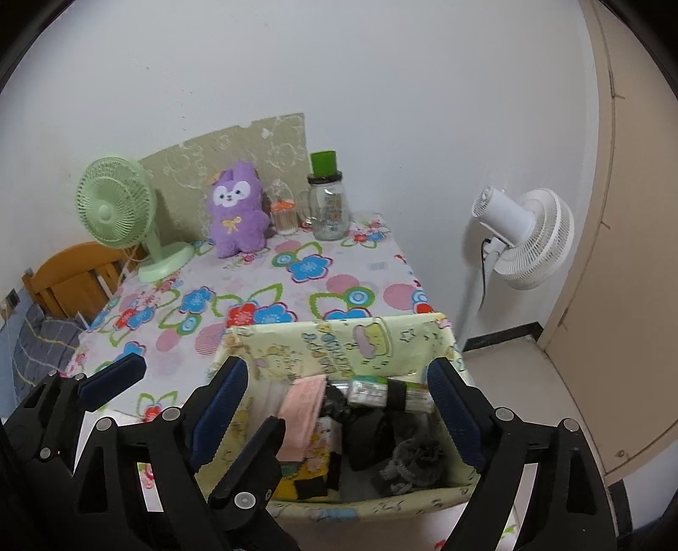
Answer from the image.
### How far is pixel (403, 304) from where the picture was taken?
The estimated depth of pixel (403, 304) from the camera is 377 mm.

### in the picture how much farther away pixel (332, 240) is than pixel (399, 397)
Along the optical axis, pixel (332, 240) is offset behind pixel (399, 397) by 360 mm.

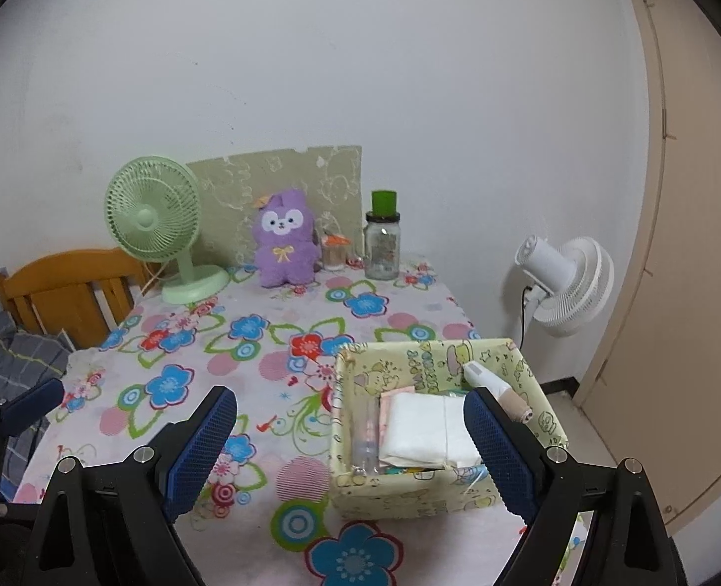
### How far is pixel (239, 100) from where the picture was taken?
The estimated depth of pixel (239, 100) from the camera is 570 mm.

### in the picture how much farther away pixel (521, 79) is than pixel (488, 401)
Along the optical axis, pixel (521, 79) is offset behind pixel (488, 401) by 491 mm.

